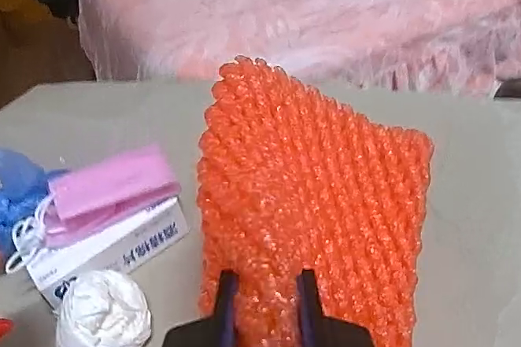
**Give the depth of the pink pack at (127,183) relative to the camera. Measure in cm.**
27.8 cm

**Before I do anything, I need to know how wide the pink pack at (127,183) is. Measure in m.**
0.037 m

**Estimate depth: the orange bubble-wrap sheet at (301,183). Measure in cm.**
15.2 cm

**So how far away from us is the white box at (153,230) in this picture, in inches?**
11.3 in

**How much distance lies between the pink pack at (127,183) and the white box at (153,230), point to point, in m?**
0.033 m

